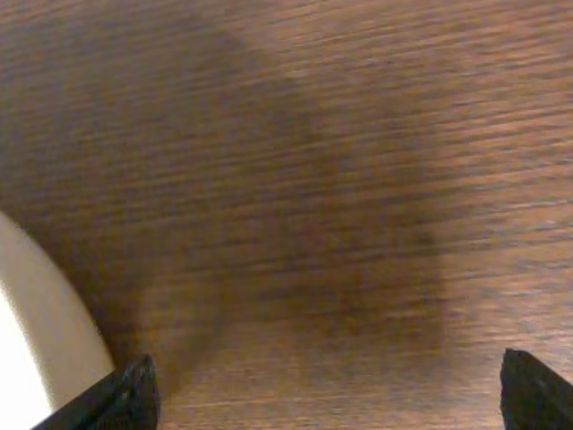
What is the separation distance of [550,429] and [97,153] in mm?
138

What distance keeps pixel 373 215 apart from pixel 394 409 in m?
0.049

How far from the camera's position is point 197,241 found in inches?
5.64

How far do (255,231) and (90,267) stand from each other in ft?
0.175

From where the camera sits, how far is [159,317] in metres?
0.145

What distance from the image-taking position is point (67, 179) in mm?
157

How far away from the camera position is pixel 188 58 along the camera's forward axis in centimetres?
14.8

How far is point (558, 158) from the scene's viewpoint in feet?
0.382

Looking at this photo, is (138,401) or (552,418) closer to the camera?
(552,418)

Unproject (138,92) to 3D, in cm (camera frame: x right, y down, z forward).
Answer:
(-4.5, -3.7, 15.2)

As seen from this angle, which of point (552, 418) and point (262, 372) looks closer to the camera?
point (552, 418)

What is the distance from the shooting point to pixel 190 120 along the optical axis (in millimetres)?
146

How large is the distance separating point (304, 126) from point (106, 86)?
66 mm

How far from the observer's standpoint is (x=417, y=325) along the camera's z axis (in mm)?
124

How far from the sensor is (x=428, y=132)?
0.413ft

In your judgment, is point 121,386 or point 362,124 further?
point 362,124

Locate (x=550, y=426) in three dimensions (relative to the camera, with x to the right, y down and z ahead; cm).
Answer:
(3.7, 2.9, 6.7)

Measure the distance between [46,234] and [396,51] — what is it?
118 millimetres

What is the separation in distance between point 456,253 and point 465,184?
0.057ft

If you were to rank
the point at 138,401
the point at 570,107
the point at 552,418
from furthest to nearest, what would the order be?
the point at 570,107
the point at 138,401
the point at 552,418

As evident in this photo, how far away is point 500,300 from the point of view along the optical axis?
119 mm

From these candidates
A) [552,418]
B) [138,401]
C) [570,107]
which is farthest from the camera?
[570,107]

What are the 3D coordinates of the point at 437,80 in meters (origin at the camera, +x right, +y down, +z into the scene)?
(0.040, -0.035, 0.126)
